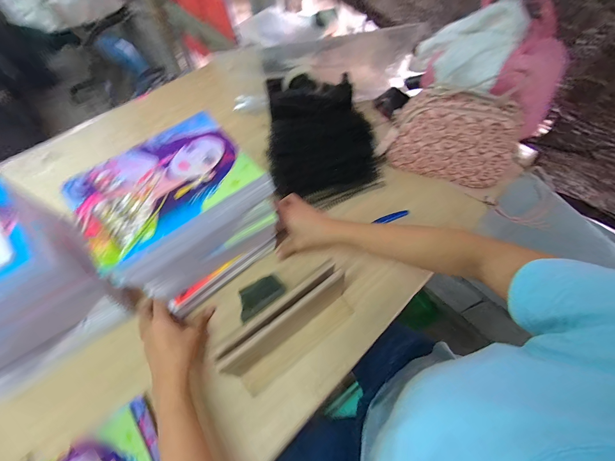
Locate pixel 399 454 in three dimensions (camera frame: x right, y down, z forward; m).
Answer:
(0.079, 0.194, 0.240)

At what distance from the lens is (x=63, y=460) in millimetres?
359

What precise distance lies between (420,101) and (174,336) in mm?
564

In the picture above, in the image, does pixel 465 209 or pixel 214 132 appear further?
pixel 465 209

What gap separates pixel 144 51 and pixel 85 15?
14.78 inches

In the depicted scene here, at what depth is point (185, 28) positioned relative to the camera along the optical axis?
66.57 inches

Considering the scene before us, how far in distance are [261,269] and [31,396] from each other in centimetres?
38.3

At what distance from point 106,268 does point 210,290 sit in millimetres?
197

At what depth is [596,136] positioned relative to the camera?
60.2 cm

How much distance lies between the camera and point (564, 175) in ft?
2.274

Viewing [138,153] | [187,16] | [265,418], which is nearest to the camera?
[138,153]

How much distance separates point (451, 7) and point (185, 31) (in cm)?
172.8

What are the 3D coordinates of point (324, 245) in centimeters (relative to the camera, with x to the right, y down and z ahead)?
(2.7, 2.5, 45.1)

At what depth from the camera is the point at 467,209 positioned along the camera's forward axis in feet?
1.927

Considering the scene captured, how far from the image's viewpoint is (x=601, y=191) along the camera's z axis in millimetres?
667

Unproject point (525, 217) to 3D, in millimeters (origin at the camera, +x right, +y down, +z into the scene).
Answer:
(466, -28, 596)

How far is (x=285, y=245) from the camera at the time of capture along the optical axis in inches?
18.70

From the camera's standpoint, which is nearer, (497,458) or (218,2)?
(497,458)

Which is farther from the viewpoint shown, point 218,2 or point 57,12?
point 57,12

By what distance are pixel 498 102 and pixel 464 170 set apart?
0.421 feet

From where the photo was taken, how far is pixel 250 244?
0.469 metres

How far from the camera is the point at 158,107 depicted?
726 mm

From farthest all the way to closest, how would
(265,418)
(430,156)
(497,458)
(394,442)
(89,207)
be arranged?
(430,156) → (265,418) → (89,207) → (394,442) → (497,458)
